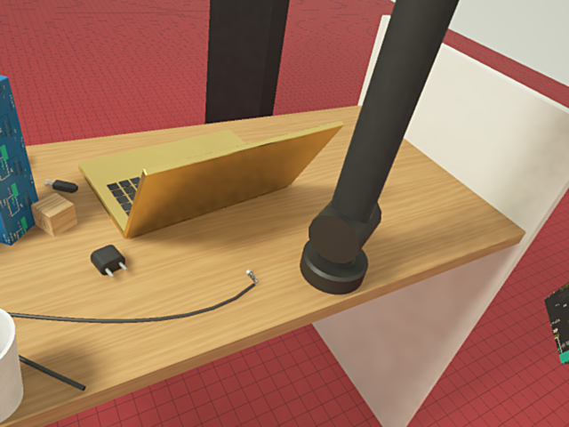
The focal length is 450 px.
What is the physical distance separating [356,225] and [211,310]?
0.215m

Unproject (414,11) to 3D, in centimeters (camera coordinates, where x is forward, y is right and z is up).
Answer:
(40.4, 11.8, 18.3)

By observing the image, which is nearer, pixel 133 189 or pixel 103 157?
pixel 133 189

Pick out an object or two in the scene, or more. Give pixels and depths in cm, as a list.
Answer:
- plug (61, 185): 69.9 cm
- block (54, 214): 61.0 cm
- laptop (197, 175): 55.8 cm

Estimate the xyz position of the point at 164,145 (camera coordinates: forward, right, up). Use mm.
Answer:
(830, -222, 126)

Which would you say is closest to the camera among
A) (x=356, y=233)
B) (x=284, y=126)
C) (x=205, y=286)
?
(x=356, y=233)

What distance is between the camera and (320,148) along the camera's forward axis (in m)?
0.696

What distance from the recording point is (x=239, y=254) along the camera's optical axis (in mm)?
657

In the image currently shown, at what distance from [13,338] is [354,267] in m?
0.407

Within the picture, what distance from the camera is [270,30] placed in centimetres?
171.5

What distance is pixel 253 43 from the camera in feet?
6.039

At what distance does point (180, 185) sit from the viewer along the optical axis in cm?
56.0

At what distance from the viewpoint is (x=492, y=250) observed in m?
0.785

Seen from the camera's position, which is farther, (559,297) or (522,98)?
(522,98)

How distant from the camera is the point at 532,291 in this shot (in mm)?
1915

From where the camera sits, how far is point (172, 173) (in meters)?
0.516

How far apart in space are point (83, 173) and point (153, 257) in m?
0.222

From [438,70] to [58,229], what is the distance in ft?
2.475
